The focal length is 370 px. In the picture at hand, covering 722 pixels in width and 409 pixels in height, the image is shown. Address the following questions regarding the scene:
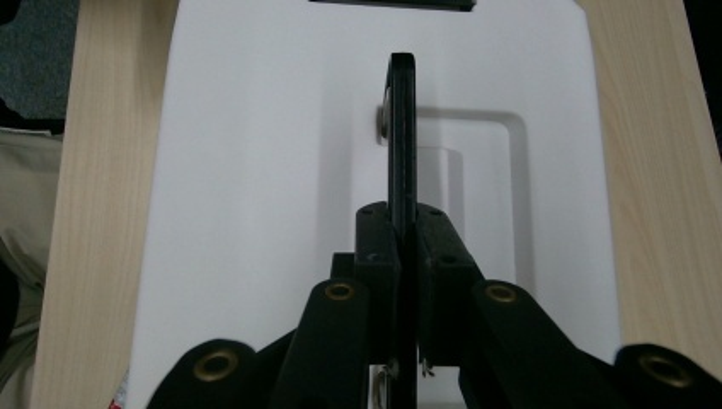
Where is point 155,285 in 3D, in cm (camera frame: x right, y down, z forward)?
(-5.9, 2.3, 10.6)

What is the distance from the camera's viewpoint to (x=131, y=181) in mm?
301

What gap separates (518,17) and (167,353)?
17.3 centimetres

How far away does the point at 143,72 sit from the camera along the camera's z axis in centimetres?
32.2

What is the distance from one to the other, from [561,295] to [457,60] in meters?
0.093

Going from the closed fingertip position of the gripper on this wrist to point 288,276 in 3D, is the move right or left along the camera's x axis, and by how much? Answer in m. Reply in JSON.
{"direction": "left", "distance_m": 0.031}

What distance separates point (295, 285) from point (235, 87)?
7.5cm

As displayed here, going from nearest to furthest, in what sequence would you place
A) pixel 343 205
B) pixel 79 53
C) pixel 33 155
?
pixel 343 205, pixel 79 53, pixel 33 155

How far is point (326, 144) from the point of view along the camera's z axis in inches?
5.11

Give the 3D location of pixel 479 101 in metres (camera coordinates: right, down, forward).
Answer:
(0.045, -0.039, 0.139)

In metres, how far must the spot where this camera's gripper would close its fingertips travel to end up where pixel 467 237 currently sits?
0.032

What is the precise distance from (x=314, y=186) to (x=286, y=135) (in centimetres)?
2.2

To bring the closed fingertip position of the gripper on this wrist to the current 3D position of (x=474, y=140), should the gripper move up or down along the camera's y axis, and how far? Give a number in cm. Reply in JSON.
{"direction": "up", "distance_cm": 3.0}

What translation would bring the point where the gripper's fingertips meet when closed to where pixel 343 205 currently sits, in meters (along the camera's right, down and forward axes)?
(-0.015, -0.006, 0.011)

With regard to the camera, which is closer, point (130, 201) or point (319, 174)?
point (319, 174)

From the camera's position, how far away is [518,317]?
0.202ft

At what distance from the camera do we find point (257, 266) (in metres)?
0.113

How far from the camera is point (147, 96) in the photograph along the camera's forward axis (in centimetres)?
31.7

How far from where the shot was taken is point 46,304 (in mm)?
275

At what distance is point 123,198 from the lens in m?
0.297

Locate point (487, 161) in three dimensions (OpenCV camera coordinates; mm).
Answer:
(46, -16, 135)

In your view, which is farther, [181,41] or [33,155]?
[33,155]

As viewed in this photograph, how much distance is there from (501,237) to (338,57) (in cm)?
9.0

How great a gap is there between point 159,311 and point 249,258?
2.8 centimetres

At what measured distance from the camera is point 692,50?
0.389 metres

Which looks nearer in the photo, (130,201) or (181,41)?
(181,41)

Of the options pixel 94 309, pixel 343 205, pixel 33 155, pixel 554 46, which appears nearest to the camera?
pixel 343 205
